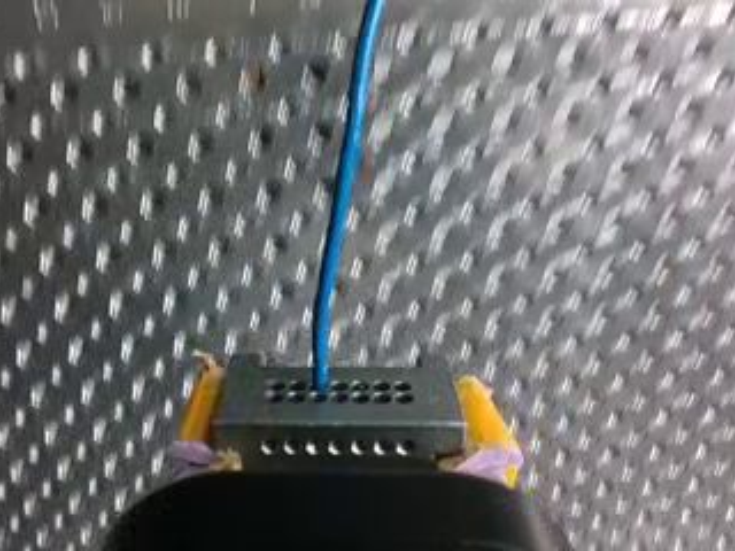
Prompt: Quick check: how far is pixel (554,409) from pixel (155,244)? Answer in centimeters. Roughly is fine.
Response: 17 centimeters

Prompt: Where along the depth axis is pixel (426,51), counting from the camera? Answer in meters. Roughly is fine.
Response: 0.22 meters

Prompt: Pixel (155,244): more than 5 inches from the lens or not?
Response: Yes

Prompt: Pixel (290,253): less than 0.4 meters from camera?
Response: Yes

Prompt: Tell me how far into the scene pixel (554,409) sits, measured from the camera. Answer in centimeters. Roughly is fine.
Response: 28 centimeters

